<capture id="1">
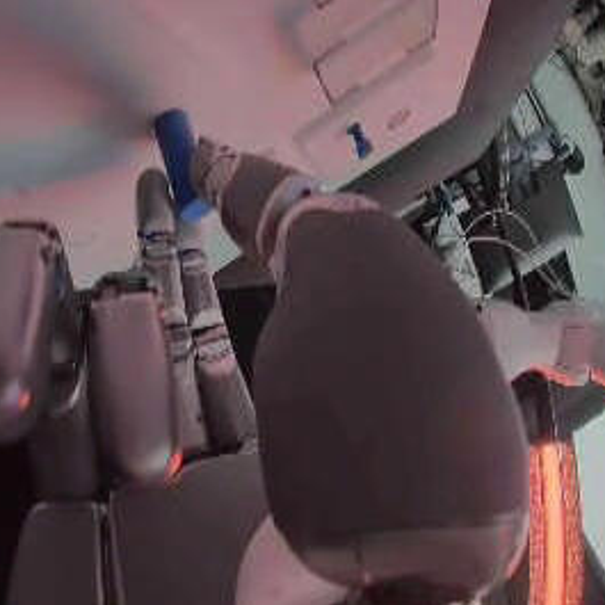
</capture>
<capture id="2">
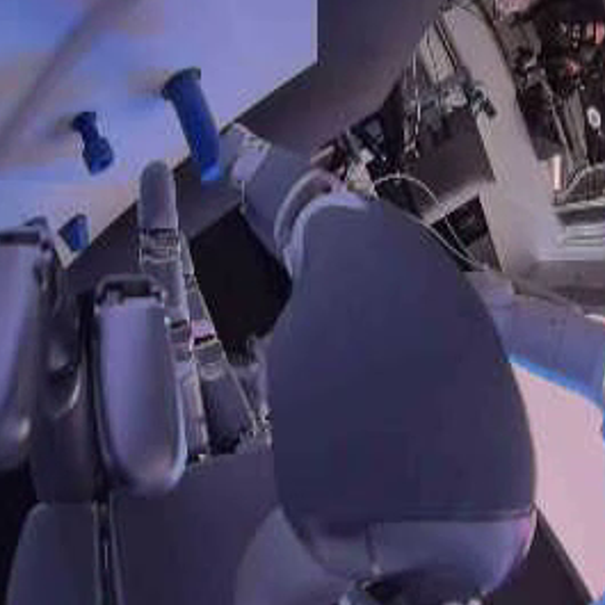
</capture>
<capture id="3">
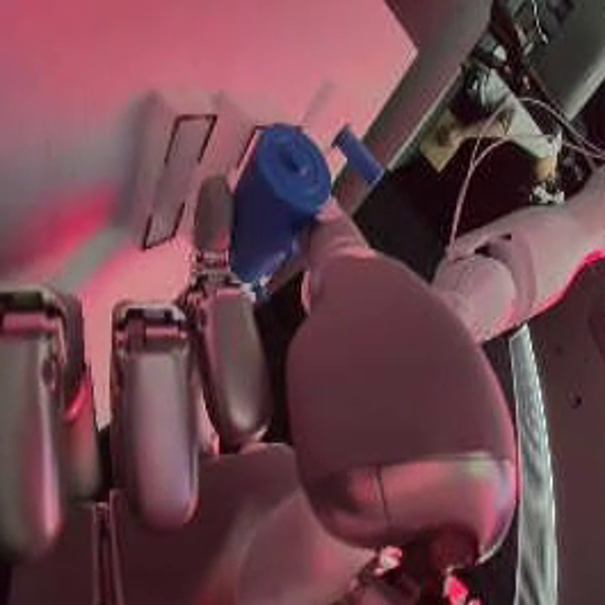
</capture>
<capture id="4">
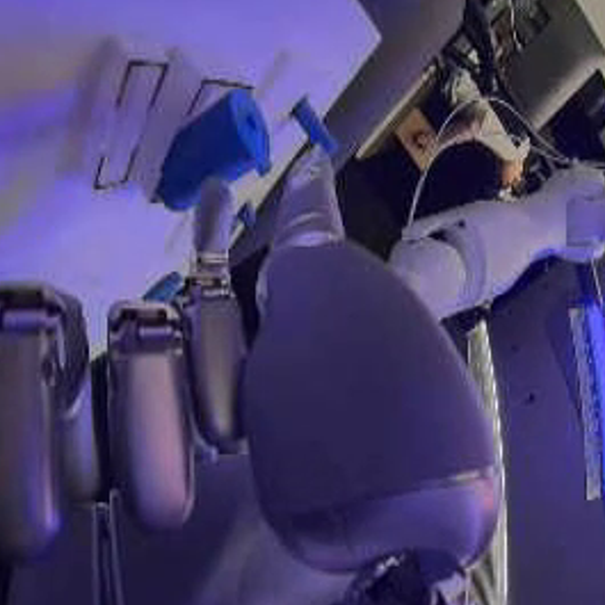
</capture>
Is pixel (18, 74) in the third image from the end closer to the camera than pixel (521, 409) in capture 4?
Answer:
Yes
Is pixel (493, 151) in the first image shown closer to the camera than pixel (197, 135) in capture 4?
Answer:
No
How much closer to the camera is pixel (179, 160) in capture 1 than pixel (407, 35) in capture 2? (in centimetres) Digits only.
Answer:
17.0
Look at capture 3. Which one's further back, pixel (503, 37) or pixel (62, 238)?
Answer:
pixel (503, 37)
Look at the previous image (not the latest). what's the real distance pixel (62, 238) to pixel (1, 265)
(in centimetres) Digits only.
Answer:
2.5
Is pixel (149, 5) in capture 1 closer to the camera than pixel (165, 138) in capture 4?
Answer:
Yes
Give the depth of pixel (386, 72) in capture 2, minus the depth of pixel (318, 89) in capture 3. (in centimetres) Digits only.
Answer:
20.8
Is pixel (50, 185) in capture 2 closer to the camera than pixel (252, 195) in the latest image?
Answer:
Yes
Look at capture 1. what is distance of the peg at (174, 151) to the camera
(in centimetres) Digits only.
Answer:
10.9
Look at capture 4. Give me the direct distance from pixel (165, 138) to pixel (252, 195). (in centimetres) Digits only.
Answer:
20.9
